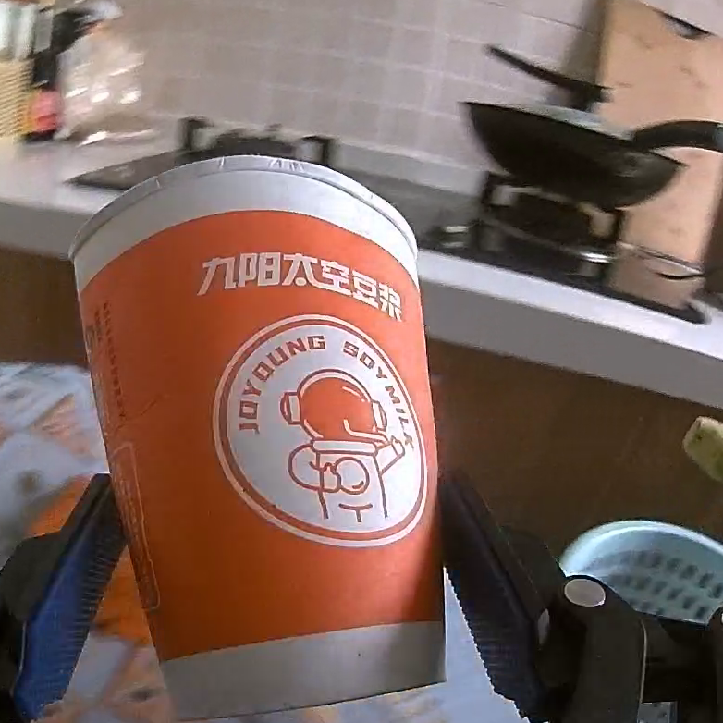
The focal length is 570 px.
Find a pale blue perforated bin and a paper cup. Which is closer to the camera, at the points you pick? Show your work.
Pale blue perforated bin: at (669, 572), depth ≈ 44.1 cm
Paper cup: at (253, 325), depth ≈ 9.2 cm
Depths: 9.2 < 44.1
Answer: paper cup
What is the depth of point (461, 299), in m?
0.46
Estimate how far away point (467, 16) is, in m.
0.84
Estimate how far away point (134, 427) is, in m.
0.09
